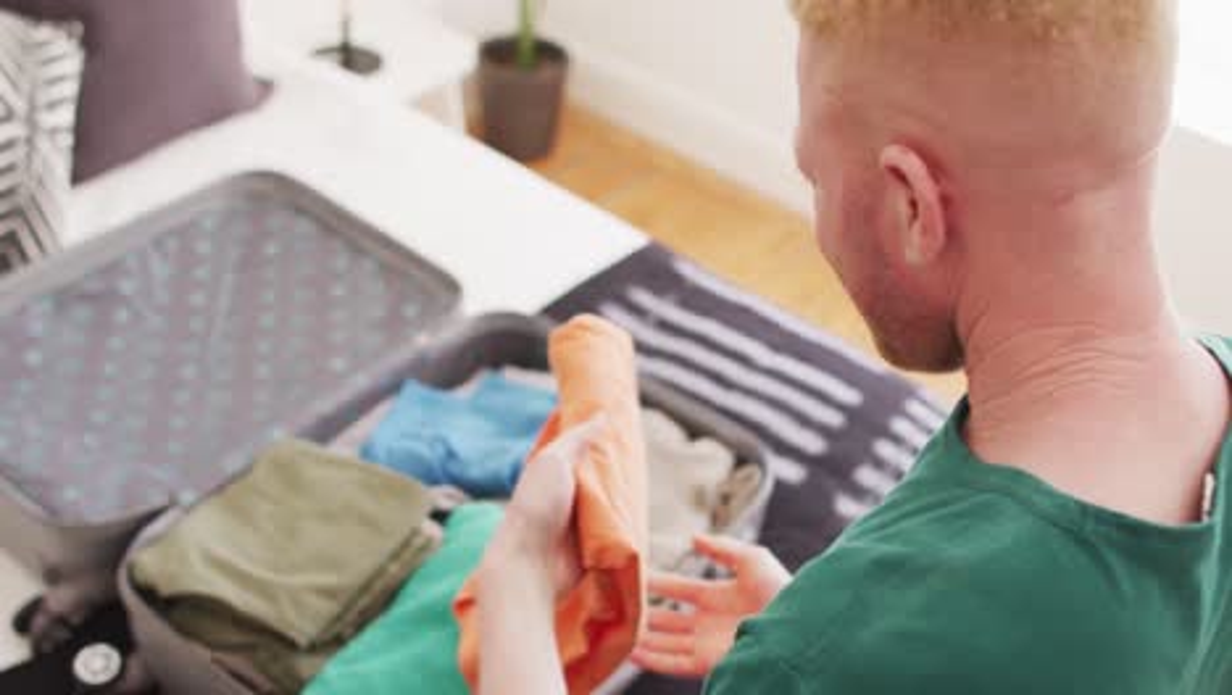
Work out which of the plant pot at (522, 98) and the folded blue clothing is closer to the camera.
the folded blue clothing

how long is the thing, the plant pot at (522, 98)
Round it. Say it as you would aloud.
twenty centimetres

